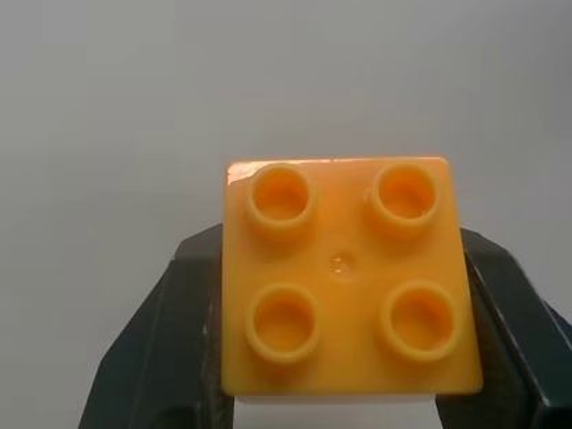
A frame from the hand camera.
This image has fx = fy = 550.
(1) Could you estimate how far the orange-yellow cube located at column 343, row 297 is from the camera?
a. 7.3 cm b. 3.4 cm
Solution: a.
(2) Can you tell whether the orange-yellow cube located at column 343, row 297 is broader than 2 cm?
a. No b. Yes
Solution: b.
